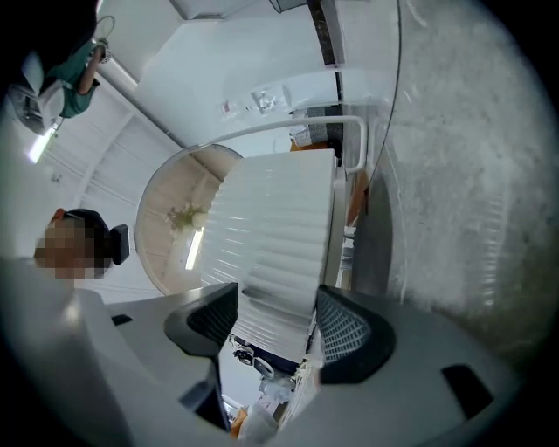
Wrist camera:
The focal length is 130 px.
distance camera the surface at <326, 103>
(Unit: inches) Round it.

33 inches.

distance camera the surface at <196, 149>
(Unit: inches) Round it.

12 inches.

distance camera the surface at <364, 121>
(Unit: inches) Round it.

7 inches.

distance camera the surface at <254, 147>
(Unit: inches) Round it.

75 inches.

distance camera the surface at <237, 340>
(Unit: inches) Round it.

73 inches.

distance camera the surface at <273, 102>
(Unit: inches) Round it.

37 inches.

